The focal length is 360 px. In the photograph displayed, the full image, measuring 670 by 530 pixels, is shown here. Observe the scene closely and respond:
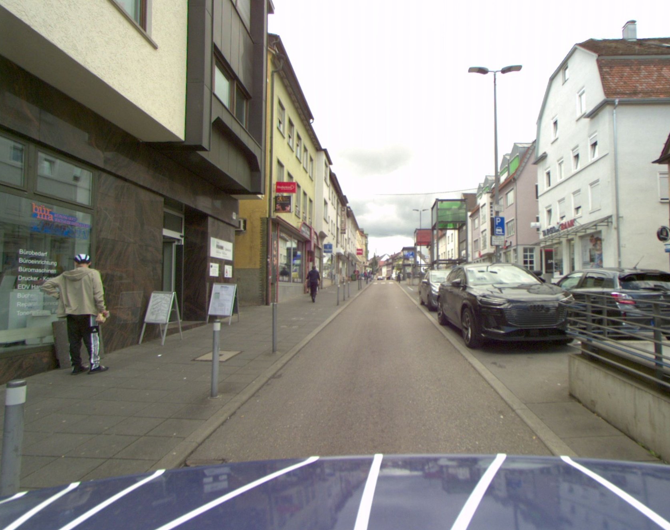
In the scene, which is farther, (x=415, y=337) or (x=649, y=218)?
(x=649, y=218)

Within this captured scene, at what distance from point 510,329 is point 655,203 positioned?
61.9 ft

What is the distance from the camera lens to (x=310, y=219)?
75.9ft

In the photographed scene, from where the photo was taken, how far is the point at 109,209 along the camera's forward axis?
6.84 metres

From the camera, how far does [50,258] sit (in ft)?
26.7

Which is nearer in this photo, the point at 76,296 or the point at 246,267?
the point at 76,296

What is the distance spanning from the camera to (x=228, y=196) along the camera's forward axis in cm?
1095

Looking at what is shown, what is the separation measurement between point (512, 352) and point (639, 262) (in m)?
16.8

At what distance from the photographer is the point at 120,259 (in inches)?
280

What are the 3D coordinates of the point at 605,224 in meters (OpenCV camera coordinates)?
(15.00, -2.26, 18.42)

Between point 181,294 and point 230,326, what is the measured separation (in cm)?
151

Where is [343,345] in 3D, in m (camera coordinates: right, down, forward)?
(0.24, 1.81, 8.12)

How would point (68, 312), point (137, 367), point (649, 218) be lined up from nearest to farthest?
point (68, 312) → point (137, 367) → point (649, 218)

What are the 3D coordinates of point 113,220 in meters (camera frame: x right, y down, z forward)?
(-3.83, -0.78, 6.98)

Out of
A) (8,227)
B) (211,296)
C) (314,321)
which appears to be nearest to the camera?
(8,227)

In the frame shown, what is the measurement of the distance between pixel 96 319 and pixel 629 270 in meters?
22.3

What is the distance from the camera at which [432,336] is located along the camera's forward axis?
8686 millimetres

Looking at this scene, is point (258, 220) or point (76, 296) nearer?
point (76, 296)

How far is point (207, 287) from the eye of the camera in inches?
406

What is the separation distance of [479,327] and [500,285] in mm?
2888

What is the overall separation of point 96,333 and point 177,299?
15.0 feet

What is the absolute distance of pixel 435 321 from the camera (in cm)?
1095

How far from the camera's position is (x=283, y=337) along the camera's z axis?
9.15 m
